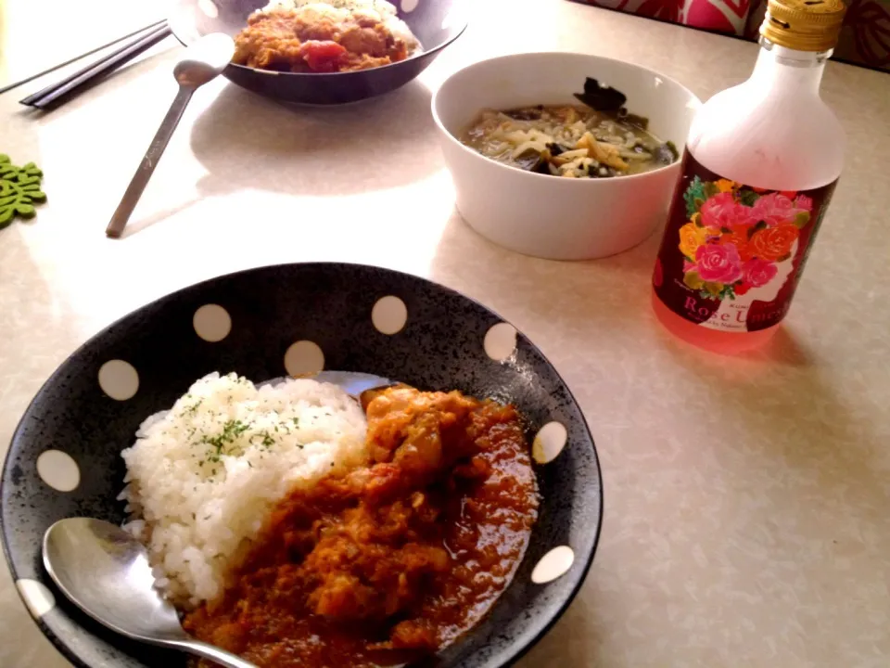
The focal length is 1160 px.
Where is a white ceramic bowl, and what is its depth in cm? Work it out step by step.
Location: (547, 196)
Endpoints: (441, 133), (677, 179)
Apparent span = sqrt((677 - 441)^2 + (179 - 133)^2) = 240 px
Real span ≈ 11.4 cm
Distance from the camera = focal length * real span / apparent span = 1160 * 11.4 / 240 = 55.1 cm
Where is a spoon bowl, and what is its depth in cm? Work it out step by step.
Location: (108, 579)
Endpoints: (53, 525), (186, 638)
Apparent span = sqrt((186 - 53)^2 + (638 - 525)^2) = 175 px
Real span ≈ 6.2 cm
Distance from the camera = focal length * real span / apparent span = 1160 * 6.2 / 175 = 41.1 cm
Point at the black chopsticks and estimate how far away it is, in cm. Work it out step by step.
Location: (98, 67)
Endpoints: (30, 106), (169, 26)
Apparent span = sqrt((169 - 30)^2 + (106 - 26)^2) = 160 px
Real span ≈ 9.2 cm
Distance from the camera = focal length * real span / apparent span = 1160 * 9.2 / 160 = 66.7 cm
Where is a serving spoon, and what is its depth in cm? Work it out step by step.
Location: (188, 83)
Endpoints: (108, 235), (220, 32)
Apparent span = sqrt((220 - 108)^2 + (235 - 32)^2) = 232 px
Real span ≈ 12.1 cm
Distance from the camera = focal length * real span / apparent span = 1160 * 12.1 / 232 = 60.5 cm
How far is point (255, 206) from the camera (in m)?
0.582
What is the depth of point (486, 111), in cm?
58.6
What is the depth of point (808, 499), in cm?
46.4
